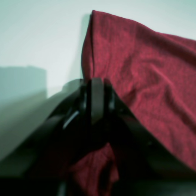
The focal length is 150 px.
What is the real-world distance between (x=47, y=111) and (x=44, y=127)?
0.05m

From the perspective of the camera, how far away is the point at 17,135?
11.2 cm

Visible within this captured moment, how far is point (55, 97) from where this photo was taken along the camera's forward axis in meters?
0.13

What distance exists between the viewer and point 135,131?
0.07 metres

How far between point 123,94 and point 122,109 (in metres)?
0.06

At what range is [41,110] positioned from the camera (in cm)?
12.1

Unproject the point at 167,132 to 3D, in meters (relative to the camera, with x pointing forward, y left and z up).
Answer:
(0.145, -0.068, -0.034)

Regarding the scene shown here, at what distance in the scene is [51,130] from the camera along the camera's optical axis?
0.07m

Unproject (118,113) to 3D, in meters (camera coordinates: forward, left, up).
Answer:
(0.085, -0.012, -0.009)

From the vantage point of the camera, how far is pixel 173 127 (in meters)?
0.15

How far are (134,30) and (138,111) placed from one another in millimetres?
86

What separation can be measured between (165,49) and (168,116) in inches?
2.90

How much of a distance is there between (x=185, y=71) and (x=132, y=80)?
0.07 m

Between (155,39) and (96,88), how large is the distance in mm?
104

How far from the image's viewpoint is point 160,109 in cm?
14.8

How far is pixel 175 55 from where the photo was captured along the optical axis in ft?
0.54

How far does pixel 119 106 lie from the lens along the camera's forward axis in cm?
8.9

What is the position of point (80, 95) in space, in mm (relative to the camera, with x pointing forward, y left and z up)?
(96, 12, 2)
